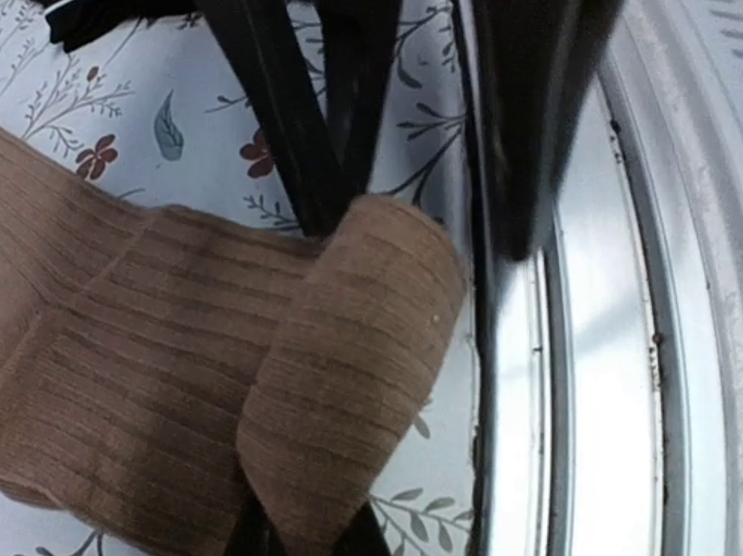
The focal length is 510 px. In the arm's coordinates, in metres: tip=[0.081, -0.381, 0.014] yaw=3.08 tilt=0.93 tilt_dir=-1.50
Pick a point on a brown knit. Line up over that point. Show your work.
Brown knit: pixel (99, 335)
Spot straight below the gripper: (308, 505)
Error right in the picture ~ -0.058 m
Error up in the picture ~ 0.041 m
Picture right, in the arm's axes = (cos(yaw), sin(yaw)) = (cos(3.08), sin(3.08)) = (-0.998, 0.062)
Picture up, in the arm's axes = (-sin(yaw), cos(yaw)) = (-0.062, -0.998)
Move = error right * picture right + error up * picture up = -0.058 * (-0.998, 0.062) + 0.041 * (-0.062, -0.998) = (0.055, -0.045) m
Target = tip + move = (0.081, -0.381) + (0.055, -0.045) = (0.136, -0.426) m
Distance to move = sqrt(0.055**2 + (-0.045)**2) = 0.071 m
Lined up to begin with (within 0.02 m)? 0.071 >= 0.02, so no
